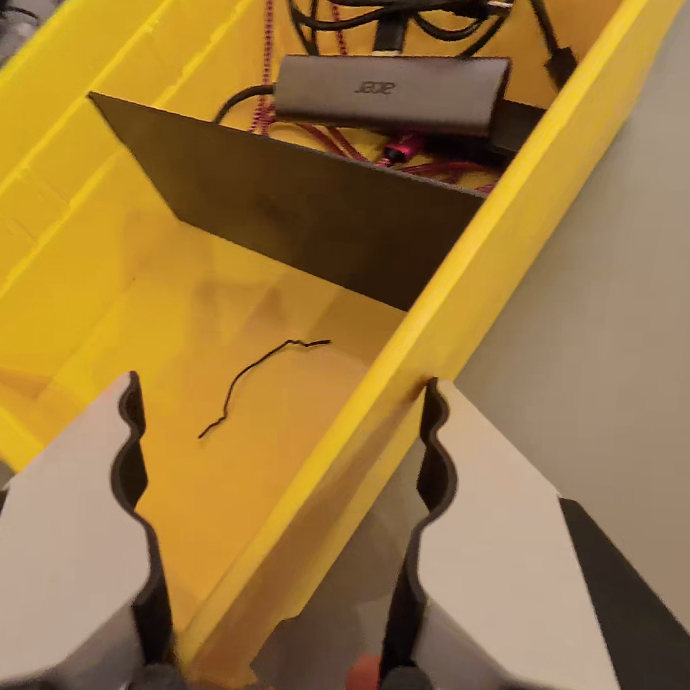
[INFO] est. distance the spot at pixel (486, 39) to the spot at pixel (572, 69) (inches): 1.4
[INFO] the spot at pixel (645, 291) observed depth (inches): 8.3
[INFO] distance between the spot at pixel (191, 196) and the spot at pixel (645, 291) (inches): 7.7
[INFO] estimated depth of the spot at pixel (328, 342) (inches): 8.4
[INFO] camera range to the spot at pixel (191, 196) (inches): 9.2
